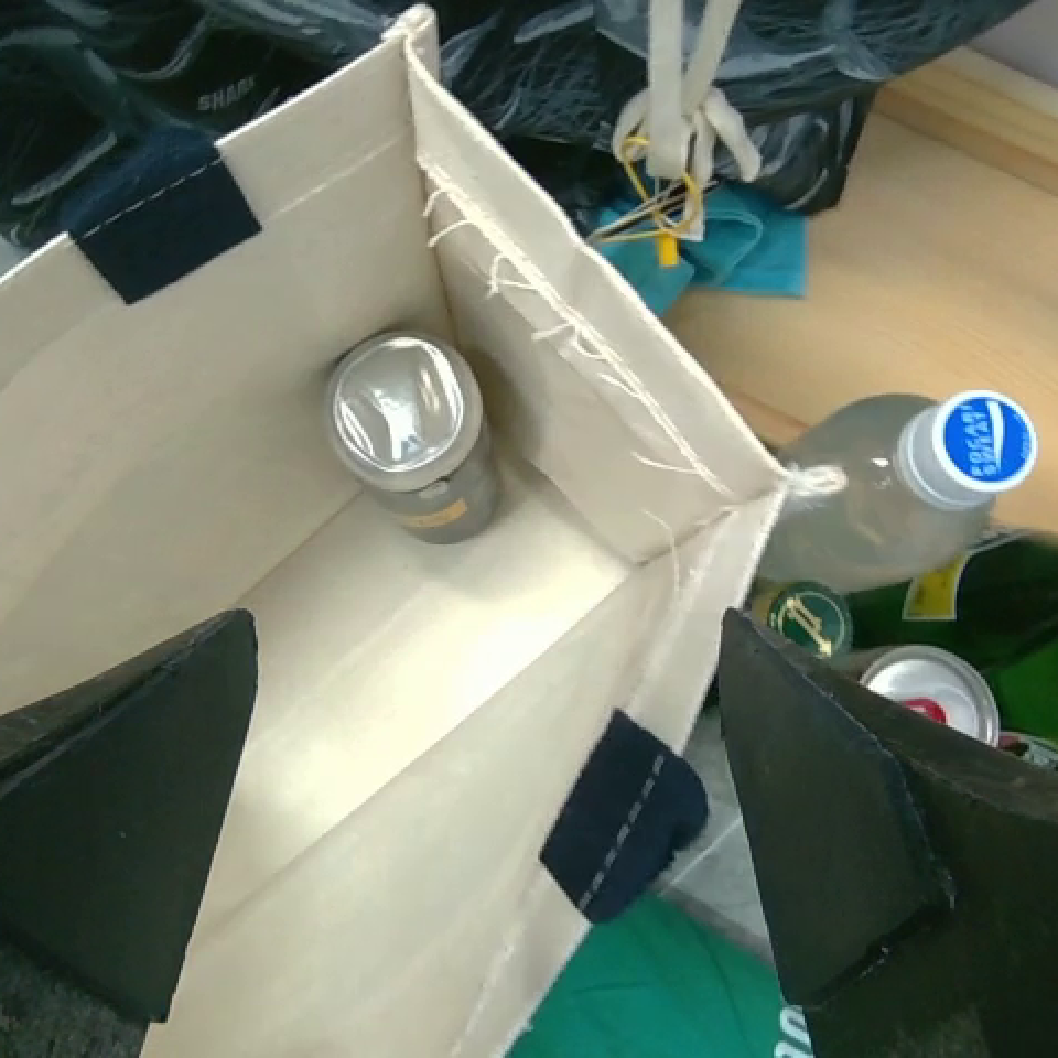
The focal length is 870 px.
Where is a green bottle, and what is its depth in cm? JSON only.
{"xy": [1017, 589], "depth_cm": 29.5}
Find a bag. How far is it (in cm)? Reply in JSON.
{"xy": [95, 468], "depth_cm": 25.9}
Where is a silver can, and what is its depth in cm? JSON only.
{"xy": [411, 435], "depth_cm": 29.4}
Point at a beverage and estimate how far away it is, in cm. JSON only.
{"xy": [915, 468], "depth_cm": 24.9}
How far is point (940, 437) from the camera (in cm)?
23.8
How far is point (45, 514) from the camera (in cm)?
25.3
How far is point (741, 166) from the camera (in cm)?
32.7
